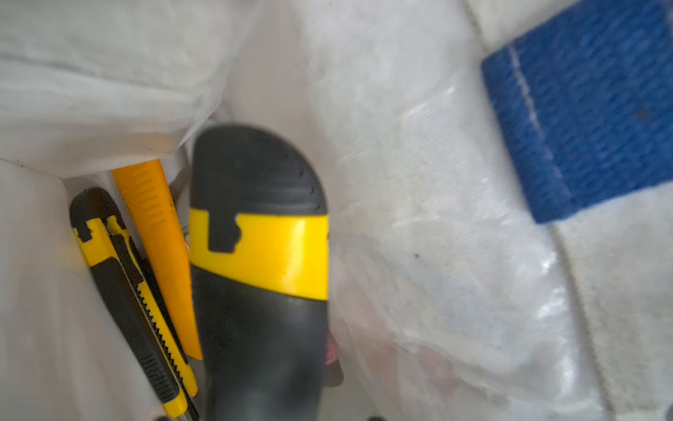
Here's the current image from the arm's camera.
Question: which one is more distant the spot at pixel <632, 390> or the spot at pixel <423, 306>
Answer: the spot at pixel <423, 306>

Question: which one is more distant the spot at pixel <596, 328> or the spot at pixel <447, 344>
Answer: the spot at pixel <447, 344>

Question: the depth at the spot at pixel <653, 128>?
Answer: 81 mm

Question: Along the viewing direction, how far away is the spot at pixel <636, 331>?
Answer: 96 mm

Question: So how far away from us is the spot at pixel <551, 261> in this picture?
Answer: 99 mm

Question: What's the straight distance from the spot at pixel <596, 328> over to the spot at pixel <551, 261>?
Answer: 19 mm

